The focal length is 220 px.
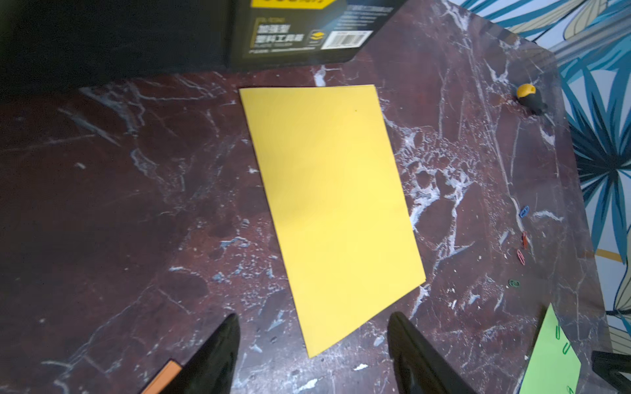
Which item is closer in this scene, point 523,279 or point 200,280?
point 200,280

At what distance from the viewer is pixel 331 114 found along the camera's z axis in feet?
0.705

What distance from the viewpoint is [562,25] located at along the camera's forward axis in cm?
46.0

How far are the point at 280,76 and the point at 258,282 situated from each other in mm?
164

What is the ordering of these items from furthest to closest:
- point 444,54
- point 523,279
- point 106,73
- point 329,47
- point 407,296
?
point 523,279
point 444,54
point 407,296
point 329,47
point 106,73

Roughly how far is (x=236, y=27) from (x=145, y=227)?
127 mm

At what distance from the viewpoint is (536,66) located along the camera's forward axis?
45.6 cm

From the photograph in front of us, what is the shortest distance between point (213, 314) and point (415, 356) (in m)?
0.135

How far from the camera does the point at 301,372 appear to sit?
0.578 ft

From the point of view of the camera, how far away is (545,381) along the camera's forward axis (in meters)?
0.335

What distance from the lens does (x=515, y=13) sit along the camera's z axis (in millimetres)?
409

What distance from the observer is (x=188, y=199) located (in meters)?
0.154

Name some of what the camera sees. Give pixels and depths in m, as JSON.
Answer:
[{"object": "yellow sheet", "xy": [331, 205], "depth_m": 0.204}]

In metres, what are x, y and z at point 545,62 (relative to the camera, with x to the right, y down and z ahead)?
(0.503, -0.274, 0.482)

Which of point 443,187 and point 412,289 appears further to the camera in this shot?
point 443,187

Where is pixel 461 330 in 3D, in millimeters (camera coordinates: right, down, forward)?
(177, 152, 266)

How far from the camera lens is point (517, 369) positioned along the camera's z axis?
309mm

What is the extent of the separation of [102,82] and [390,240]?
255 millimetres
